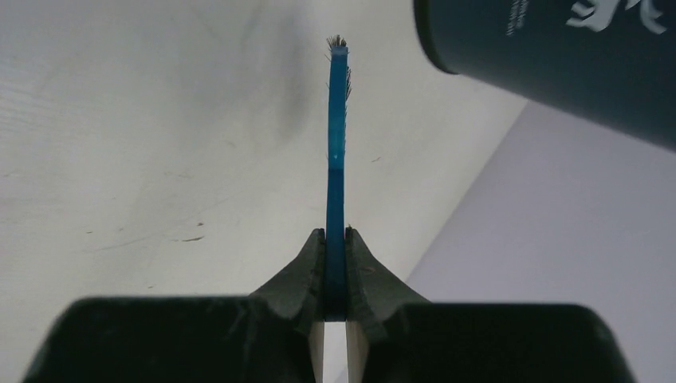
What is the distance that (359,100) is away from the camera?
0.332 m

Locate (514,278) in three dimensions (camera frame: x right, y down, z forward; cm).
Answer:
(30.8, 15.2, 58.3)

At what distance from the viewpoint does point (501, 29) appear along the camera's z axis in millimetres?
268

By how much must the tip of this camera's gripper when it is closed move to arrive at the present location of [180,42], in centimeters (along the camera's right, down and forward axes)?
(-9.4, -10.8, 6.3)

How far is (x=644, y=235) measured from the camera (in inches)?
19.53

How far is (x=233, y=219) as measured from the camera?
1.032ft

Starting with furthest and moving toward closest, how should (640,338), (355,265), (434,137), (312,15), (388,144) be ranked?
(640,338) > (434,137) > (388,144) > (312,15) > (355,265)

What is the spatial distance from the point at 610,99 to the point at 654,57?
0.041 meters

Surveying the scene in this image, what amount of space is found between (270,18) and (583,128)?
536mm

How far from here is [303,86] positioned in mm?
284

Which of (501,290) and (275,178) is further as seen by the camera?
(501,290)

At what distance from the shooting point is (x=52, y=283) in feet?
0.802

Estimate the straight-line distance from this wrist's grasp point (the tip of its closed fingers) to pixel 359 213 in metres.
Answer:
0.289

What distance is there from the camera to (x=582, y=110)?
273 millimetres

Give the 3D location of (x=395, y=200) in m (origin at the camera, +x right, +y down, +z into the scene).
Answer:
(0.083, 0.015, 0.474)

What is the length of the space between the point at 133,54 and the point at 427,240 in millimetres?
544

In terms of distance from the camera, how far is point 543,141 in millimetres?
571

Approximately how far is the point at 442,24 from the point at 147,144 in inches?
10.46

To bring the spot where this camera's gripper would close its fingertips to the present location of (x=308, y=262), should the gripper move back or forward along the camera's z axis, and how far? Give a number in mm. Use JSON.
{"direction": "back", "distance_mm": 48}

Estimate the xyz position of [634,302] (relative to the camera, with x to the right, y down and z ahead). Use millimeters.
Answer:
(441, 166, 498)

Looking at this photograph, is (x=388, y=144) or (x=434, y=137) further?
(x=434, y=137)

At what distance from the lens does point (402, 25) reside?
314mm

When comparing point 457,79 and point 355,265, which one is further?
point 457,79

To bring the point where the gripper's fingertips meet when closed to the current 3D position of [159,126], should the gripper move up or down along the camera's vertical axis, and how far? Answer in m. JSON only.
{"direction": "up", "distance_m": 0.060}

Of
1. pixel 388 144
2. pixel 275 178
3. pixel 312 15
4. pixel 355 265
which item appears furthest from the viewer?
pixel 388 144

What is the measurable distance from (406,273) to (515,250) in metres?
0.195
